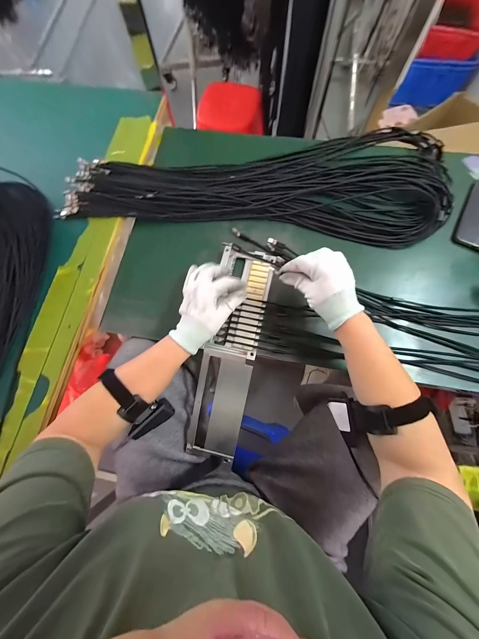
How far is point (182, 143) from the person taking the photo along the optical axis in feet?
1.831

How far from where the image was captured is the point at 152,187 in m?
0.500

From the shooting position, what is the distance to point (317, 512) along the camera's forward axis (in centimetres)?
38.2

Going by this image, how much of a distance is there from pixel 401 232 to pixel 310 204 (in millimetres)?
181

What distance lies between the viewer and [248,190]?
1.600ft

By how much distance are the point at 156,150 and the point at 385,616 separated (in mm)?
785

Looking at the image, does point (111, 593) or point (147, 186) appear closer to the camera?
point (111, 593)

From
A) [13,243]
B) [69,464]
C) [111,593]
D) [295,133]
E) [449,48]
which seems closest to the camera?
[111,593]

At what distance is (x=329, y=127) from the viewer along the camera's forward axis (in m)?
1.372

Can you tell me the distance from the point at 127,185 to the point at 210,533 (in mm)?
608

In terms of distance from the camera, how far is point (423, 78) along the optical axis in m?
1.350

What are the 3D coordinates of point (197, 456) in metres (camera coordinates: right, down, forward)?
(-0.078, 0.252, 0.438)

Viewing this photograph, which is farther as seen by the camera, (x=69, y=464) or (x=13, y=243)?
(x=13, y=243)

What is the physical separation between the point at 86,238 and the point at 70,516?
44.6cm

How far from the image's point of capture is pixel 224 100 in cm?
96.6

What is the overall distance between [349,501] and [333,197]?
20.68 inches

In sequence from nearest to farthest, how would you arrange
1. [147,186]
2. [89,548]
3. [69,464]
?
[89,548]
[69,464]
[147,186]

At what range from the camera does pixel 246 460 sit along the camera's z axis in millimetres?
514

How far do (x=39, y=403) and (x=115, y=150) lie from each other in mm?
537

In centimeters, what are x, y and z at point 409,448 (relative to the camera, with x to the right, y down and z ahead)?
(22.8, 17.3, 31.8)

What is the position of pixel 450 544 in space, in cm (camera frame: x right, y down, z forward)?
(19.2, 20.4, 21.5)

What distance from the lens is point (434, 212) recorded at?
44.1 cm

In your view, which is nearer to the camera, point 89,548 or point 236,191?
point 89,548
